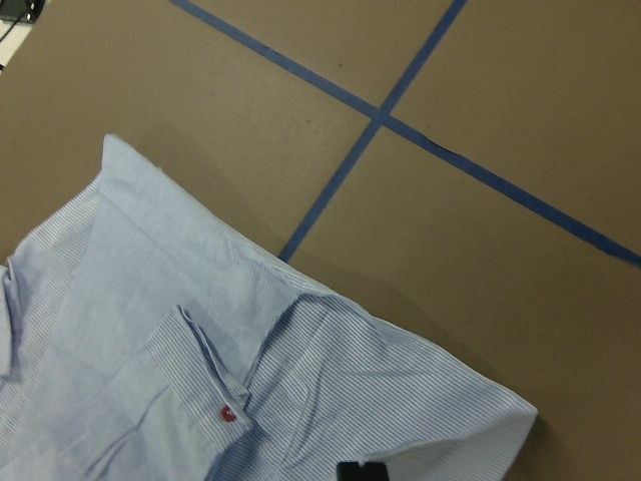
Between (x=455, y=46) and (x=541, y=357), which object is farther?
(x=455, y=46)

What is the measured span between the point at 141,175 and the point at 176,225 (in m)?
0.058

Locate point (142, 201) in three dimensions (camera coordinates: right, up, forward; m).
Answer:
(-0.159, 0.033, 0.411)

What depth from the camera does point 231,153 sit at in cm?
40.9

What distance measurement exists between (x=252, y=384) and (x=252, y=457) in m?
0.053

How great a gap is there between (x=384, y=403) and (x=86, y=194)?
0.333 meters

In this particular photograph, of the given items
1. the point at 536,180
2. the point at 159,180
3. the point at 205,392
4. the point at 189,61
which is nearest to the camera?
the point at 536,180

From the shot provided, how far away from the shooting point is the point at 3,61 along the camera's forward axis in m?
0.660

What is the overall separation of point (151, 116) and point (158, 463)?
306 millimetres

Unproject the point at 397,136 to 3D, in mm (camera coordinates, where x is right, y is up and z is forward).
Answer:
(60, 81, 369)

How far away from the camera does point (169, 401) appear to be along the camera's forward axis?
374 millimetres

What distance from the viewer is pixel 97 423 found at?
390 millimetres

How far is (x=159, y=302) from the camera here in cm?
39.8

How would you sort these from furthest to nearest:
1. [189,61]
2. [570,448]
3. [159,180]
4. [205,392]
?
1. [189,61]
2. [159,180]
3. [205,392]
4. [570,448]

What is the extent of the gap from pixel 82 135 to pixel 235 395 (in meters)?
0.300

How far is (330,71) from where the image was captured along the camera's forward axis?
397 mm

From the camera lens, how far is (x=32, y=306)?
0.435 meters

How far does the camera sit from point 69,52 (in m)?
0.487

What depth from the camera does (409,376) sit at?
0.330 m

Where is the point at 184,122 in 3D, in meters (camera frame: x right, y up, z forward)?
(-0.127, 0.108, 0.429)

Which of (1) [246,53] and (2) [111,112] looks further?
(2) [111,112]

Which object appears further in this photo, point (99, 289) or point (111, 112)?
point (111, 112)

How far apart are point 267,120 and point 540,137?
219mm
